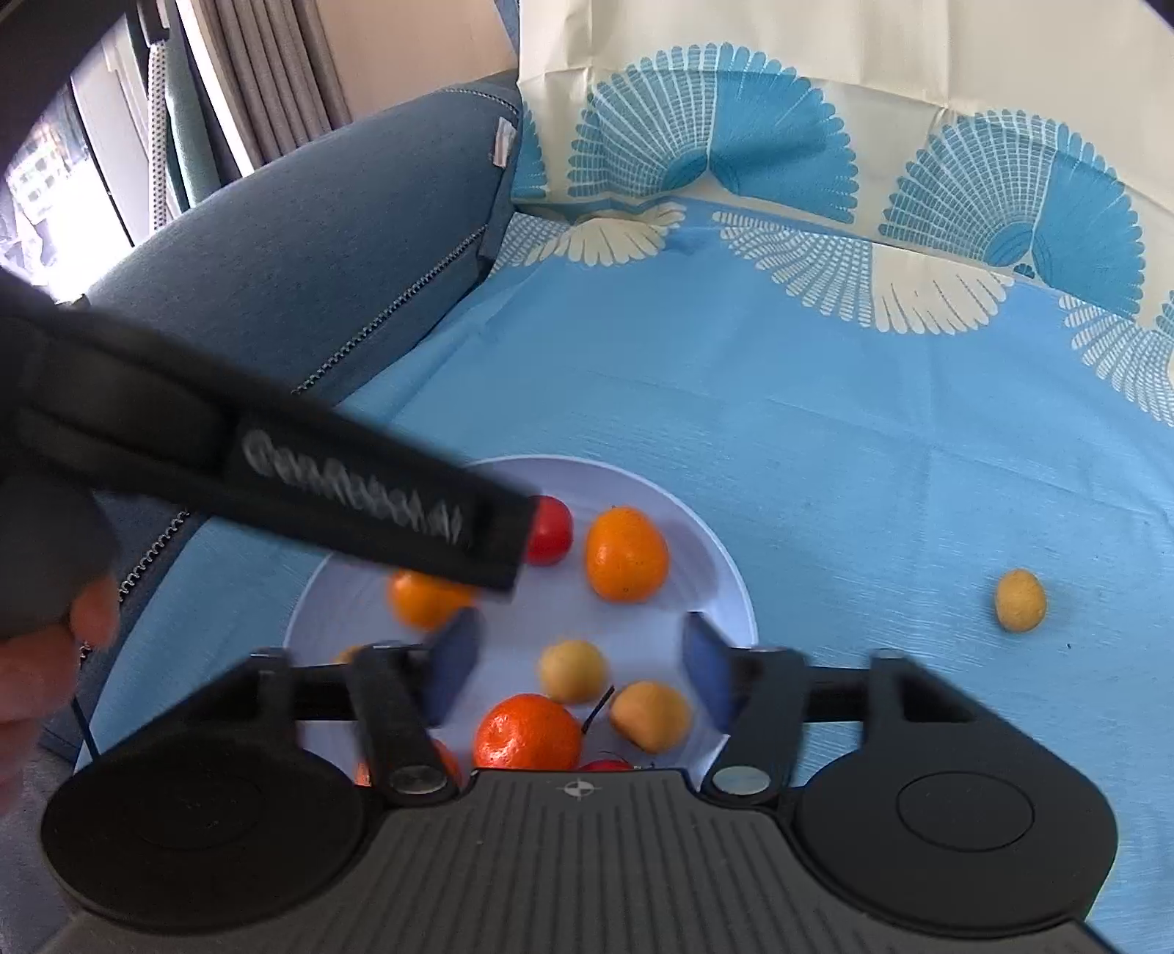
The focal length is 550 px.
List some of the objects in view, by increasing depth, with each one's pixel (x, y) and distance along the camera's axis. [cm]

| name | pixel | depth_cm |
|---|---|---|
| orange fruit | [531, 732] | 17.1 |
| brown round fruit | [654, 717] | 18.1 |
| brown round fruit | [1021, 602] | 18.1 |
| brown round fruit | [571, 672] | 19.4 |
| orange fruit | [627, 558] | 21.8 |
| light purple plate | [343, 605] | 23.3 |
| red cherry | [551, 538] | 23.9 |
| blue sofa | [312, 272] | 31.4 |

